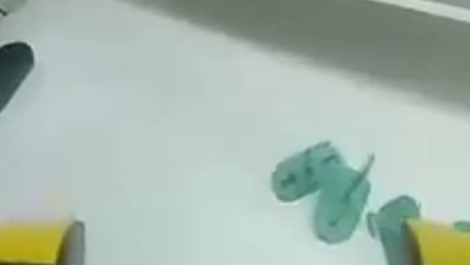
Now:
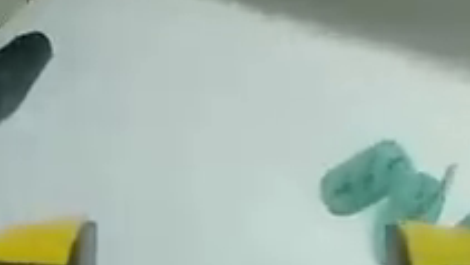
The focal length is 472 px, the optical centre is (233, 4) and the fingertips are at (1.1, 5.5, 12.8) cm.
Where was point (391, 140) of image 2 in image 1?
[326, 142]
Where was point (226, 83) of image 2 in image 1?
[193, 95]
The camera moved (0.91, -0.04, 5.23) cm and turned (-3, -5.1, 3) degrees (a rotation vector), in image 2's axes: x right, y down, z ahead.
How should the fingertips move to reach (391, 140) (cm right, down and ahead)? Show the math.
Match in image 1: (326, 142)
Lens distortion: too large to triangulate
Depth by eye ≈ 22.1 cm
Right of the camera ≈ 7.9 cm
Down from the camera ≈ 6.8 cm
From the fingertips = (right, down, depth) - fingertips = (7.9, 6.8, 22.1) - (1.1, 5.5, 12.8) = (6.8, 1.3, 9.3) cm
Is that point where the fingertips would close? no
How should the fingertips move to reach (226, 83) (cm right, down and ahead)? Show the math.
Match in image 1: (193, 95)
Lens distortion: small
With the camera's turn undone = (193, 95) rotated by (3, 5.1, -3) degrees = (239, 70)
Shift in x = 239 - 226 = 13 px
Pixels from centre = 239 - 233 = 6 px
Depth = (focal length · move right - pixels from centre · move ahead) / shift = (472 · 0.91 - 6 · 5.23) / 13 = (429.52 - 31.38) / 13 = 398.14 / 13 = 30.6 cm
Right of the camera = (x - centre x) · depth / focal length = (226 - 233) · 30.6 / 472 = -0.5 cm
Down from the camera = (y - centre y) · depth / focal length = (83 - 4) · 30.6 / 472 = 5.1 cm
From the fingertips = (right, down, depth) - fingertips = (-0.5, 5.1, 30.6) - (1.1, 5.5, 12.8) = (-1.6, -0.4, 17.8) cm
Is that point where the fingertips would close? no
